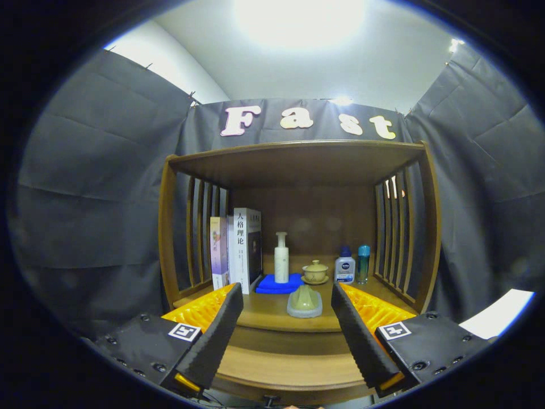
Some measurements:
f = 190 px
### Estimate depth: the white pump bottle. A rough figure will do.
52 centimetres.

### how far is it the point at (273, 110) to the folded blue cloth at (273, 287)
A rough figure will do.
123 centimetres.

### How far apart are the point at (238, 88) and the point at (411, 308) in real space, point to point? A rough figure will do.
305 centimetres.

